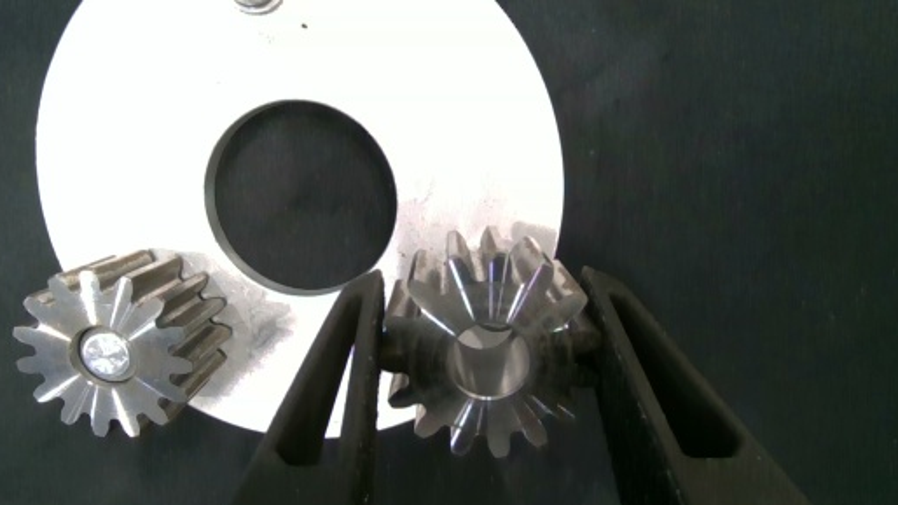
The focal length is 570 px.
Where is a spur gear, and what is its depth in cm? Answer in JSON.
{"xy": [123, 338], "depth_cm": 12.9}
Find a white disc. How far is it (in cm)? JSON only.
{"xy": [170, 69], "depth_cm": 13.9}
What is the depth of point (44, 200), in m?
0.15
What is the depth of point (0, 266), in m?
0.16
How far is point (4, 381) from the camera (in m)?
0.17
